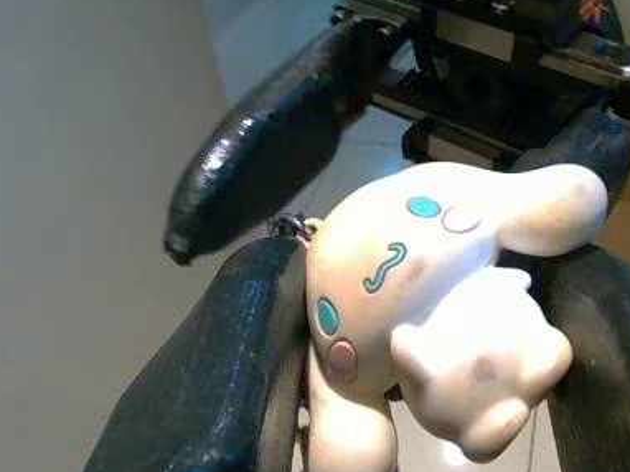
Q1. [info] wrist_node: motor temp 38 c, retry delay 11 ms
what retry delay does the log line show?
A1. the log line shows a retry delay of 11 ms.

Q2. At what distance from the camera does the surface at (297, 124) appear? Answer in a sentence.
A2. The z-distance from the camera to the surface at (297, 124) is 0.150 metres.

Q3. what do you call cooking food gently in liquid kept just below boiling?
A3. simmering

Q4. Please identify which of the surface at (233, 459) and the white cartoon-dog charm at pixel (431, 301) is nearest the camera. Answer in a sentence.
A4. Comparing the surface at (233, 459) and the white cartoon-dog charm at pixel (431, 301), the smaller distance from the camera belongs to the surface at (233, 459).

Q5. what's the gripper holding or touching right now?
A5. a white cartoon character charm

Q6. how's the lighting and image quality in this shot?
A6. it's a bit soft and grainy, with a bright, washed-out patch near the middle right.

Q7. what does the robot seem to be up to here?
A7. it seems to be gripping or handling a small character figure.

